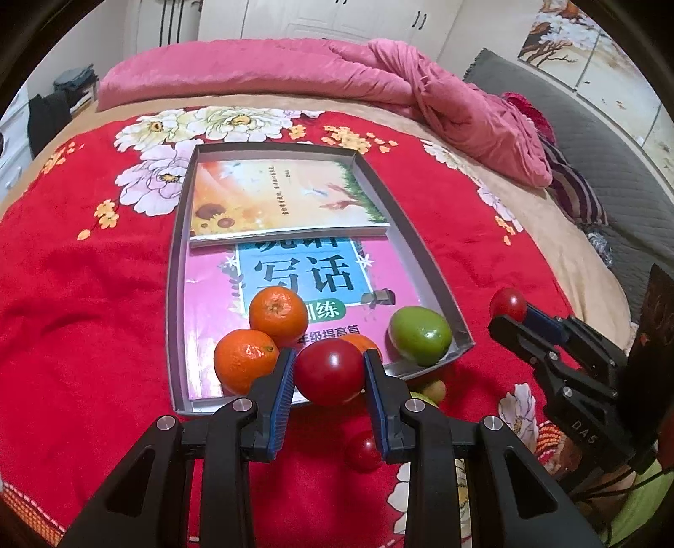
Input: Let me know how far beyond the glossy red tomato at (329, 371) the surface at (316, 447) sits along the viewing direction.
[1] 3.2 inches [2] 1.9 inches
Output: 2
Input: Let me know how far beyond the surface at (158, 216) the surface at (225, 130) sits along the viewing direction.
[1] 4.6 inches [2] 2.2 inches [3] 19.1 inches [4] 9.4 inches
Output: 1
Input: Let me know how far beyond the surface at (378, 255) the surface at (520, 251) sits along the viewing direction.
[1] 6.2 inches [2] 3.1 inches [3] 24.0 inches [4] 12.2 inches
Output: 2
